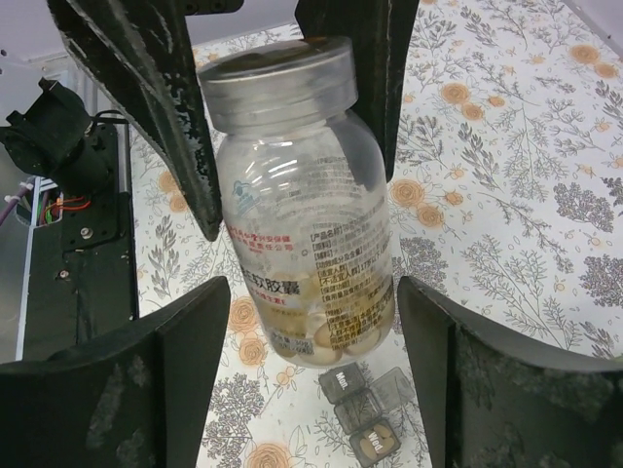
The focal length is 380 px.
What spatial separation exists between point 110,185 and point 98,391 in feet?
1.64

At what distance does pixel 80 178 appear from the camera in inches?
18.28

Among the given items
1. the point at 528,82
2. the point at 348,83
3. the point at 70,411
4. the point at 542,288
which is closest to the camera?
the point at 70,411

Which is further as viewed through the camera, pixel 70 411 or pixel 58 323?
pixel 58 323

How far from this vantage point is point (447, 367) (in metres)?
0.10

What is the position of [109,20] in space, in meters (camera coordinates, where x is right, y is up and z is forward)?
(-0.043, 0.045, 0.078)

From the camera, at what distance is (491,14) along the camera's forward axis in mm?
602

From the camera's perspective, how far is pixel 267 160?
0.09 m

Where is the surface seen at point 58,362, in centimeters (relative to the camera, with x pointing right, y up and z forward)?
(-4.8, -2.3, 7.0)

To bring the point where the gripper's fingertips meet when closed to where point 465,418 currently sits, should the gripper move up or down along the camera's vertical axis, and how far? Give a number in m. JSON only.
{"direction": "down", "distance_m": 0.021}

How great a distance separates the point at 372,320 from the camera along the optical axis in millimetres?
123

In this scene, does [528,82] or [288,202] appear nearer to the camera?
[288,202]

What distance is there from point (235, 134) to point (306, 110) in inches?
0.77

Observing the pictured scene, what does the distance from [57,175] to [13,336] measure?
0.19 meters

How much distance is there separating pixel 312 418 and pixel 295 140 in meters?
0.33

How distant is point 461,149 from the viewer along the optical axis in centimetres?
48.5

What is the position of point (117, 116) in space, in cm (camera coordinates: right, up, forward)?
(-29.3, 18.0, 56.0)

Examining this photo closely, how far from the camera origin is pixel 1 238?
48.4cm

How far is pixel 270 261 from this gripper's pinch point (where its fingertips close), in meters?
0.05

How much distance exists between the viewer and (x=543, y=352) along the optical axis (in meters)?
0.08

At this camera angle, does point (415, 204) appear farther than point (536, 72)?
No

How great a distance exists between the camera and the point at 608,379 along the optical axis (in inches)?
1.70

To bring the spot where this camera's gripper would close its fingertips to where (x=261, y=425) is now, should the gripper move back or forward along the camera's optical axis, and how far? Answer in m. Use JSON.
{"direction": "forward", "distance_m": 0.211}

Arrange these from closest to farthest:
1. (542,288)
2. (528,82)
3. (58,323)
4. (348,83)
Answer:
(348,83), (542,288), (58,323), (528,82)

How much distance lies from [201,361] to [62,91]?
0.41 m

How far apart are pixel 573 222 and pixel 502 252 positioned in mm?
92

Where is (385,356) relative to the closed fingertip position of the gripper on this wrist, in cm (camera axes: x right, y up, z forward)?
(7.2, -9.8, 23.0)
